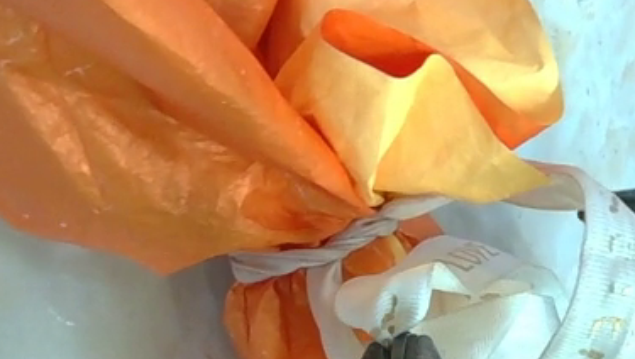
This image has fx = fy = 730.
### How far into the scene is the spot at pixel (x=268, y=112), counting from the camera? Roughly is fine.
12 centimeters.

### Camera-to-spot at pixel (x=623, y=112) range? Roughly is fine.
36 centimeters.

### The spot at pixel (x=441, y=34) and the spot at pixel (x=9, y=258): distance? Roughly is fine.
11 centimeters.

### So how far is the spot at pixel (x=209, y=132) from the spot at pixel (x=354, y=243)? Roughly is fine.
5 centimeters.

